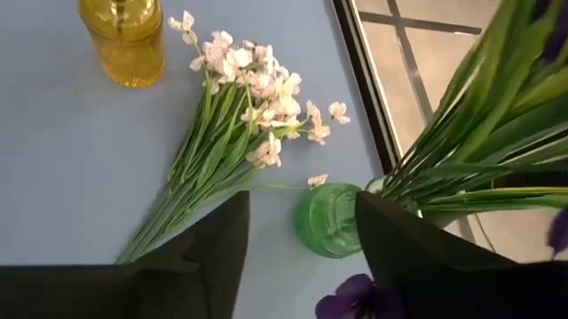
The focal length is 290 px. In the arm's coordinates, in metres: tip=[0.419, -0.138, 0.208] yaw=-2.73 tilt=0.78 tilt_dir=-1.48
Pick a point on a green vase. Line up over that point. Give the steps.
Green vase: pixel (326, 226)
Spot straight below the gripper: (231, 245)
Gap right in the image ≈ 0.072 m
Gap up in the image ≈ 0.013 m
Image right, in the arm's axes = (cos(yaw), sin(yaw)) = (cos(-2.73), sin(-2.73)) = (-0.916, -0.400)
Image up, in the arm's axes = (-sin(yaw), cos(yaw)) = (0.400, -0.916)
Move = gap right × image right + gap up × image up = 0.072 × (-0.916, -0.400) + 0.013 × (0.400, -0.916) = (-0.061, -0.041) m
Goal = tip + move = (0.419, -0.138) + (-0.061, -0.041) = (0.358, -0.179) m
Length of the move = √((-0.061)² + (-0.041)²) = 0.073 m
Lined up to begin with (within 0.02 m)? 0.073 ≥ 0.02, so no
